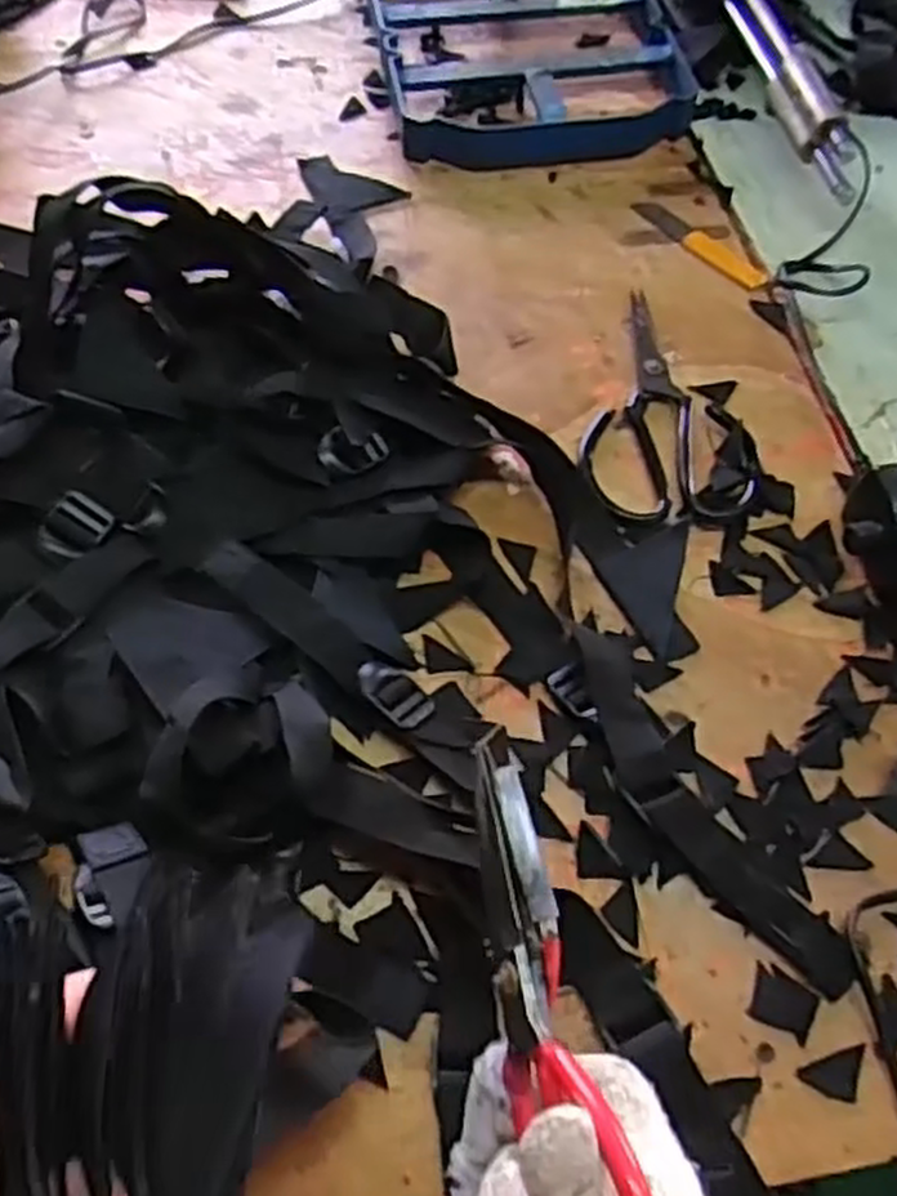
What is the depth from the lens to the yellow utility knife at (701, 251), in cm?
67.0
